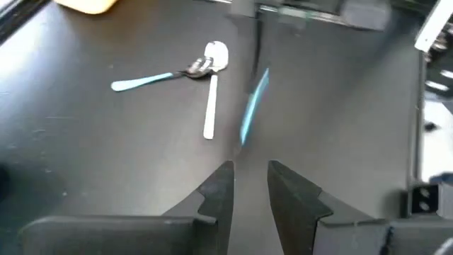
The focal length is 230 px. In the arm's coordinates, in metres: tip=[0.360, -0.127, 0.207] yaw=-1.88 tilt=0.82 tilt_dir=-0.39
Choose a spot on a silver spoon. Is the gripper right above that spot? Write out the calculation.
Silver spoon: at (211, 95)
Where the gripper would land: (222, 217)
Offset right in the picture: about -0.022 m
Offset up in the picture: about 0.185 m
Picture right, in the arm's axes = (cos(yaw), sin(yaw)) = (cos(-1.88), sin(-1.88)) = (-0.304, -0.953)
Picture up, in the arm's axes = (-sin(yaw), cos(yaw)) = (0.953, -0.304)
Move = offset right * picture right + offset up * picture up = -0.022 * (-0.304, -0.953) + 0.185 * (0.953, -0.304) = (0.183, -0.035) m
New position = tip + move = (0.360, -0.127) + (0.183, -0.035) = (0.543, -0.162) m
Distance to move = sqrt(0.183^2 + (-0.035)^2) = 0.186 m
Lined up (within 0.02 m)? 0.186 >= 0.02, so no
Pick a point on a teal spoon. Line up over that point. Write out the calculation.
Teal spoon: at (145, 80)
Where the gripper would land: (222, 217)
Offset right in the picture: about -0.132 m
Offset up in the picture: about 0.211 m
Picture right, in the arm's axes = (cos(yaw), sin(yaw)) = (cos(-1.88), sin(-1.88)) = (-0.304, -0.953)
Picture up, in the arm's axes = (-sin(yaw), cos(yaw)) = (0.953, -0.304)
Move = offset right * picture right + offset up * picture up = -0.132 * (-0.304, -0.953) + 0.211 * (0.953, -0.304) = (0.241, 0.062) m
New position = tip + move = (0.360, -0.127) + (0.241, 0.062) = (0.601, -0.065) m
Distance to move = sqrt(0.241^2 + 0.062^2) = 0.249 m
Lined up already (within 0.02 m)? 0.249 >= 0.02, so no
